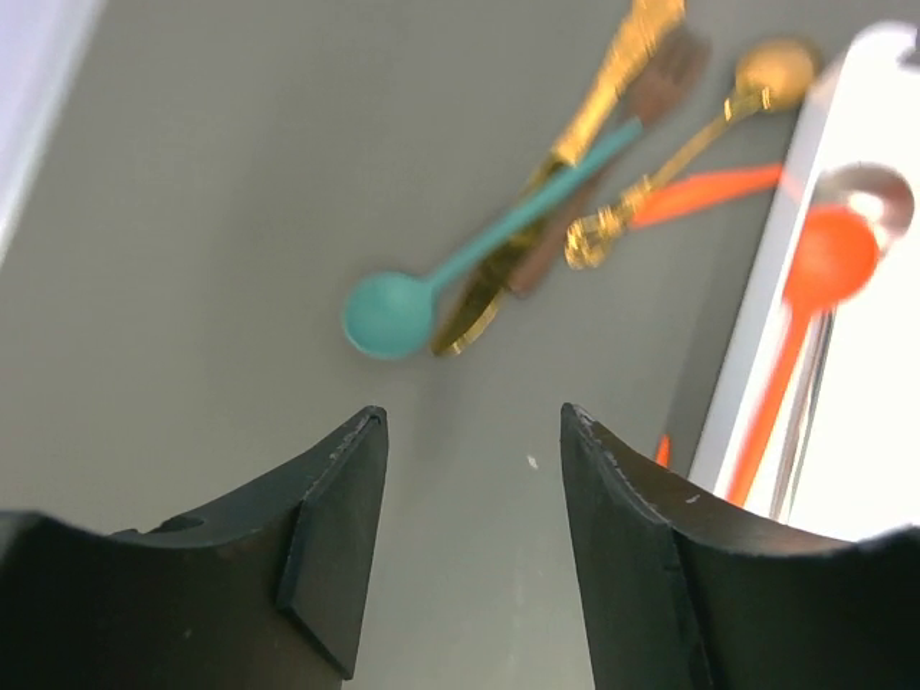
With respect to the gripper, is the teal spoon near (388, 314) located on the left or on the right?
left

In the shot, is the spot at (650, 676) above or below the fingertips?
below

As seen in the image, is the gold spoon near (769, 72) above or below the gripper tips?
above

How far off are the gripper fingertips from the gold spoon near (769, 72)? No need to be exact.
around 246 mm

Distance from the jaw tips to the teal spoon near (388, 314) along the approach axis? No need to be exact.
around 110 mm

